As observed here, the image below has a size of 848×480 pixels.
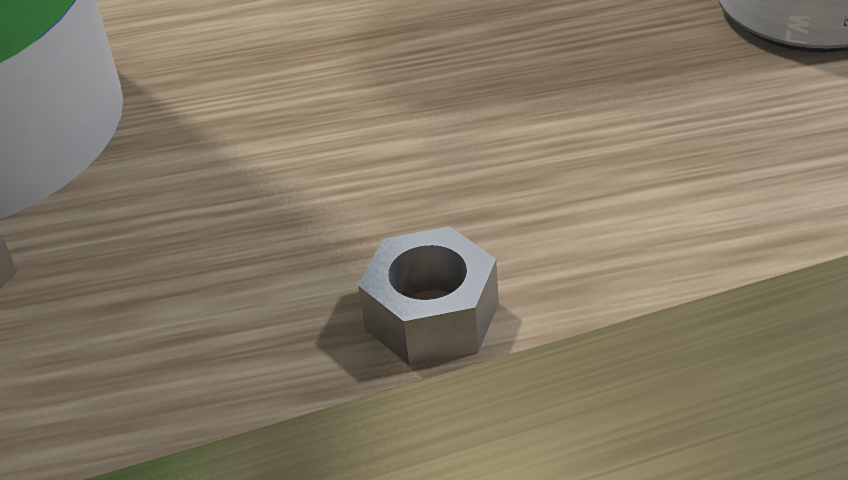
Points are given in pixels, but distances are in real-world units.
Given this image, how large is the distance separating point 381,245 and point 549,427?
6.0cm

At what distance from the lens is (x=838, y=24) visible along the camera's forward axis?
1.092 feet

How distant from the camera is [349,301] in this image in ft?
0.948

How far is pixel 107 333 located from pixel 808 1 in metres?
0.190

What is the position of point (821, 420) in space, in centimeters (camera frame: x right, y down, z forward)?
(7.3, 3.3, 23.9)

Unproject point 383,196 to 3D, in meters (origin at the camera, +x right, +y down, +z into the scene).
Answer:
(-0.010, -0.010, 0.315)

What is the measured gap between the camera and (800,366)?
0.249m

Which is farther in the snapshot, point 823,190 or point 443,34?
point 443,34

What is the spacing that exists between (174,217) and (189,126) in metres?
0.036

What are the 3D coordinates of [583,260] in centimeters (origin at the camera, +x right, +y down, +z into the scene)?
(3.6, 0.5, 29.3)

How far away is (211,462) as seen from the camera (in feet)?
0.798

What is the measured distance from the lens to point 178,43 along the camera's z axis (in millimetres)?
371

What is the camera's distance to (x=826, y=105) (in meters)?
0.327

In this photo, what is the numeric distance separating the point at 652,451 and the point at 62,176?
16.7cm

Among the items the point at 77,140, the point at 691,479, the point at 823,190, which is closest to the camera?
the point at 691,479

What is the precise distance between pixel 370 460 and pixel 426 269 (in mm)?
57

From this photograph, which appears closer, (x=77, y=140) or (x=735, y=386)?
(x=735, y=386)

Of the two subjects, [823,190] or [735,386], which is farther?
[823,190]

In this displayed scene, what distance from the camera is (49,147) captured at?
0.319m

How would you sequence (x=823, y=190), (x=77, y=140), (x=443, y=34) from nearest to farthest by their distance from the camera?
(x=823, y=190), (x=77, y=140), (x=443, y=34)

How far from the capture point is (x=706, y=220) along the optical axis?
29.9cm

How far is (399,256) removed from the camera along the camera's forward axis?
0.279 m

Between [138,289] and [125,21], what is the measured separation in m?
0.116
